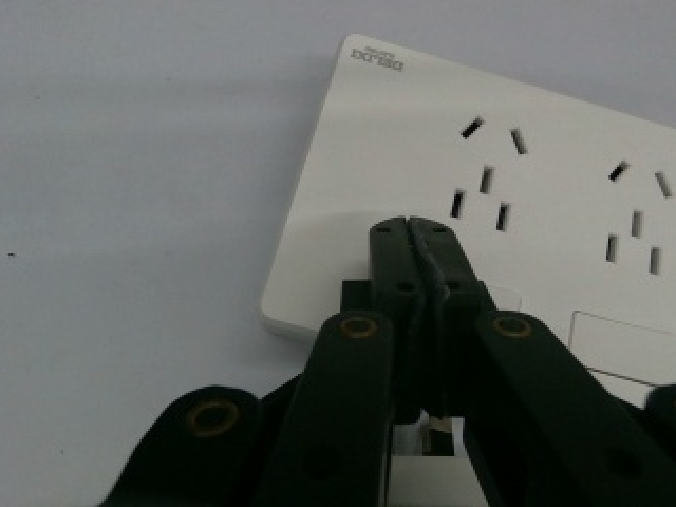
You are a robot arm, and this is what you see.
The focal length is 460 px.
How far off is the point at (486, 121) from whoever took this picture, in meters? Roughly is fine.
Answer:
0.13
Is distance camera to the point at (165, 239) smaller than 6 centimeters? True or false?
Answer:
false
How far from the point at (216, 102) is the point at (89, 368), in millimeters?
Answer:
88
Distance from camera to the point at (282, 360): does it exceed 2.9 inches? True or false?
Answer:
true
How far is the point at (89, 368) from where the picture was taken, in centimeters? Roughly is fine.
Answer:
13
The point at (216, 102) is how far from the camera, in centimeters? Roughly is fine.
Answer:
15
